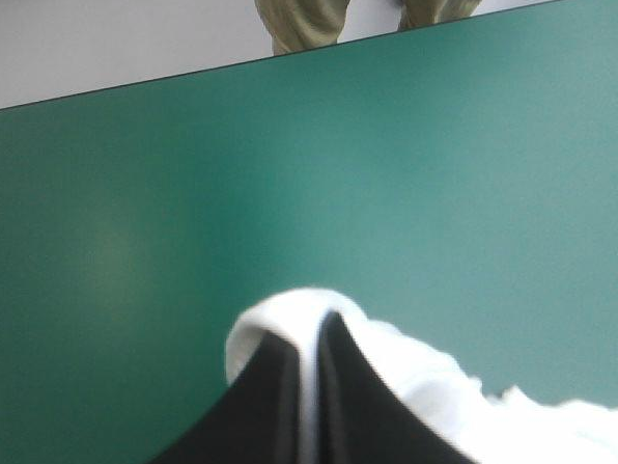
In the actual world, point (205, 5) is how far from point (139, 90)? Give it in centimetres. 131.0 cm
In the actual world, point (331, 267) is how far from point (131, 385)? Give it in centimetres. 14.1 cm
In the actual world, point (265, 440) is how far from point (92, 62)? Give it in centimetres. 168.1 cm
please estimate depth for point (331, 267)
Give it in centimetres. 33.5 cm
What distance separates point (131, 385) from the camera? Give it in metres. 0.314 m
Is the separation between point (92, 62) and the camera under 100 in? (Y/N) Y
